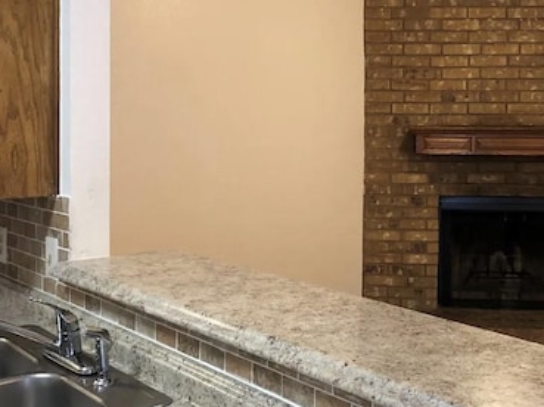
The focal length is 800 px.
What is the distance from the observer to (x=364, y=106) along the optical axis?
16.7 feet

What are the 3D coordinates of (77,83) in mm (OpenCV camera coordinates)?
(-529, -328, 2215)

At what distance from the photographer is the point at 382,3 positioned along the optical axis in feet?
16.5

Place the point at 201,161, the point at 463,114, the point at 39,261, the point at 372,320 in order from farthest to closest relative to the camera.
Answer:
the point at 463,114
the point at 201,161
the point at 39,261
the point at 372,320

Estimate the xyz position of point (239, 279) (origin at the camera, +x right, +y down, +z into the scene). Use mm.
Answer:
(-74, 175, 1855)

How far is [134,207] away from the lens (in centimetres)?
401

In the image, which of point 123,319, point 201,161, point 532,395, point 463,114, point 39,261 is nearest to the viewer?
point 532,395

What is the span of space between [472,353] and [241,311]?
0.48 m

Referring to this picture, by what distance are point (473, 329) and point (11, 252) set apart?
1.68 meters

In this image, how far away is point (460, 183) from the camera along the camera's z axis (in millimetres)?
5095

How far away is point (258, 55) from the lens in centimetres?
443

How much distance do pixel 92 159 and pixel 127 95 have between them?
1.70 m

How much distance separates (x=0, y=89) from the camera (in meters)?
2.18

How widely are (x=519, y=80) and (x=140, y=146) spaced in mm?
2482

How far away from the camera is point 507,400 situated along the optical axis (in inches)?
42.7

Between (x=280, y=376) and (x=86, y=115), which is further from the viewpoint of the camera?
(x=86, y=115)

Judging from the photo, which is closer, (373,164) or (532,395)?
(532,395)

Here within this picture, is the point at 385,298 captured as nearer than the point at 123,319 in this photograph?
No

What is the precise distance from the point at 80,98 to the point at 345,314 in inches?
42.5

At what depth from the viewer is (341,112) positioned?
4.94 meters

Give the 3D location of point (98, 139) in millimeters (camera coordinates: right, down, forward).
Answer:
(-485, -180, 2272)

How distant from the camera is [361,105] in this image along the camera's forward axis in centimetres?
507

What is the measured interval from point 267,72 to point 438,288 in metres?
1.86
